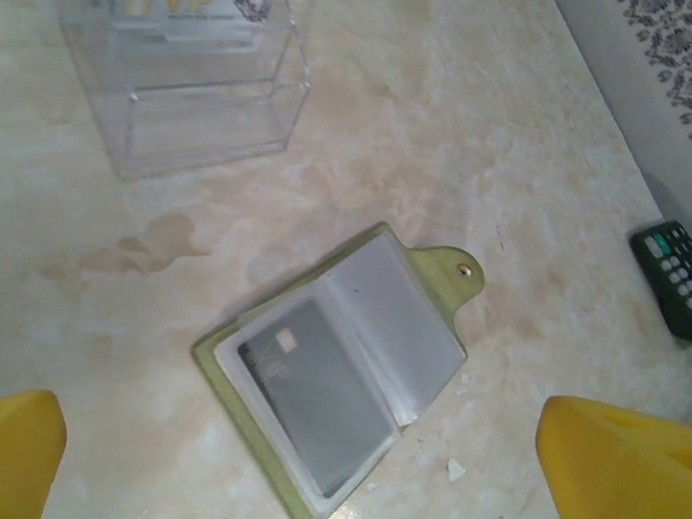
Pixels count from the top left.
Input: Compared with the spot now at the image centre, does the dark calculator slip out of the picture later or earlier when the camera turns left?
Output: earlier
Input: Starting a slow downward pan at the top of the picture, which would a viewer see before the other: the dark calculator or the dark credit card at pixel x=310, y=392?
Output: the dark calculator
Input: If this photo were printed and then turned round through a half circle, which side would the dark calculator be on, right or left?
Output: left
